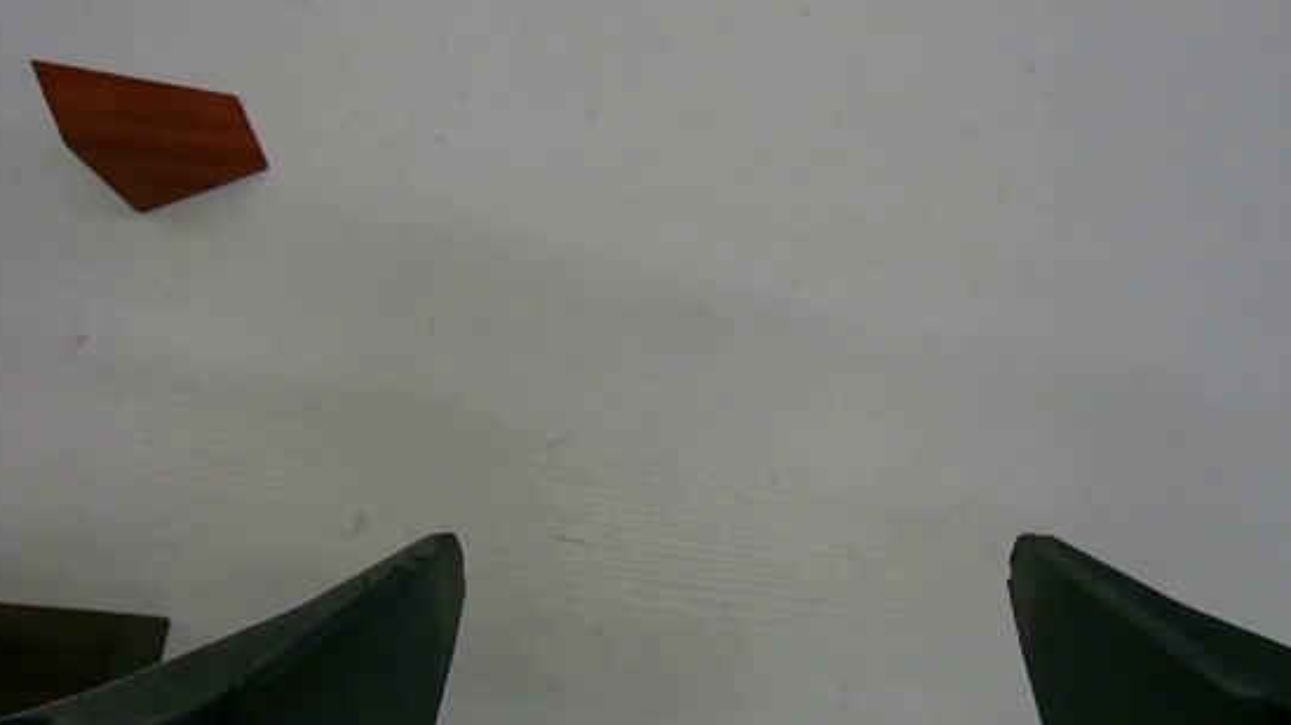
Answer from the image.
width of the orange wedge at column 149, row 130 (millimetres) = 38
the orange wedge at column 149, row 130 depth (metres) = 0.268
